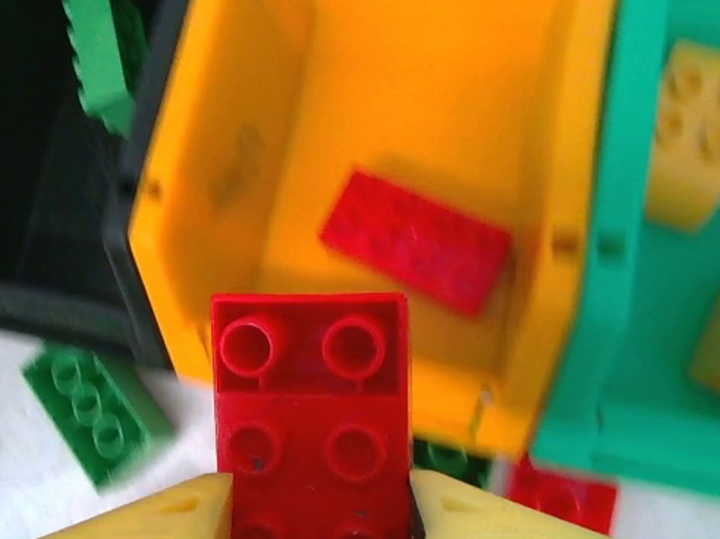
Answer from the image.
**Which of the red brick at (316, 432) and pixel (635, 204) is the camera farther from?**
pixel (635, 204)

**What's the camera's distance to pixel (349, 252)? No need to be exact.**
210 mm

**Depth reading at pixel (137, 160)? No need to be exact.**
170 mm

**How far apart, point to point, are the red brick at (316, 432) and pixel (376, 447)? No need to be exact.**
9 mm

**Quick one: depth of pixel (386, 22)? No need to be exact.**
243 mm

**Tell me: pixel (223, 465) or pixel (115, 356), which is nearer the camera?**
pixel (223, 465)

**Pixel (376, 447) — depth? No need to be exact.**
82 mm

